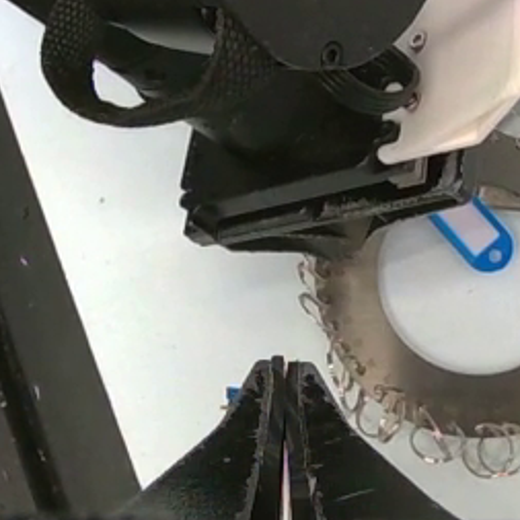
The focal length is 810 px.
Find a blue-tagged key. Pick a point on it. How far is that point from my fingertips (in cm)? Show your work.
Where the fingertips would meet: pixel (286, 375), depth ≈ 14.9 cm
Blue-tagged key: pixel (469, 227), depth ≈ 35.2 cm
Forward = object depth - fingertip depth = 35.2 - 14.9 = 20.3 cm
Right of the fingertips ≈ 7.8 cm
Down from the fingertips ≈ -4.2 cm
Total distance = √(forward² + right² + down²) = √(20.3² + 7.8² + (-4.2)²) = 22.1 cm
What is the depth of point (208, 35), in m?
0.170
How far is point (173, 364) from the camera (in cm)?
34.4
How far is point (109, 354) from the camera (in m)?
0.346
